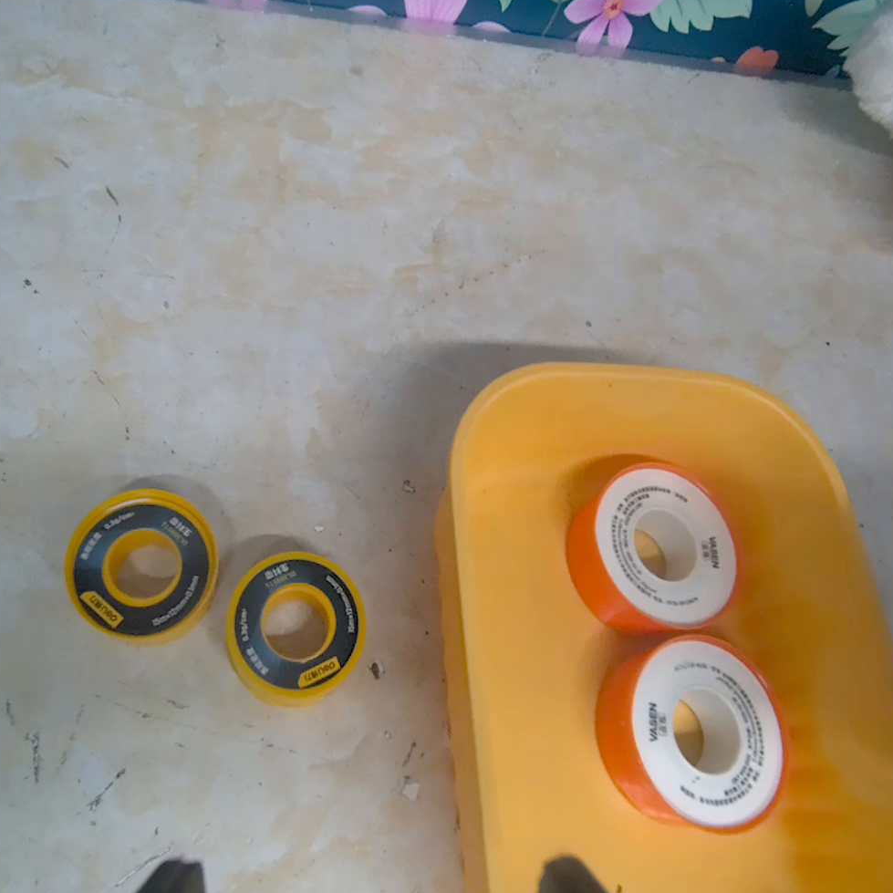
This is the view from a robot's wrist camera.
gripper advance to level with the sealing tape spool at (722, 791) (inches):
4.1
lateral move to align with the sealing tape spool at (722, 791) (inches; use signs: + is right):
+5.1
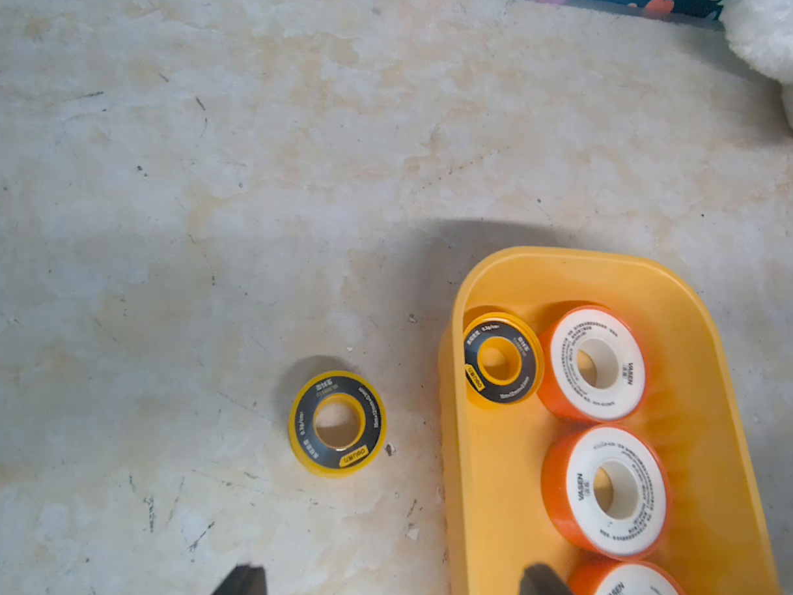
gripper advance to level with the sealing tape spool at (622, 533) (inches):
4.3
lateral move to align with the sealing tape spool at (622, 533) (inches; use signs: + is right):
+4.8
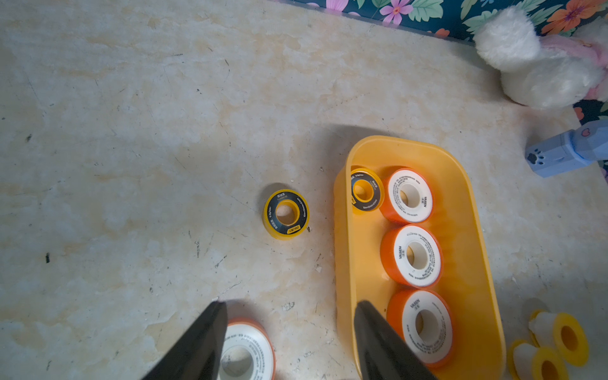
gripper advance to level with the orange-rimmed sealing tape spool at (410, 251) (inches):
5.7
lateral move to align with the orange-rimmed sealing tape spool at (410, 251) (inches; use signs: + is right):
+5.7
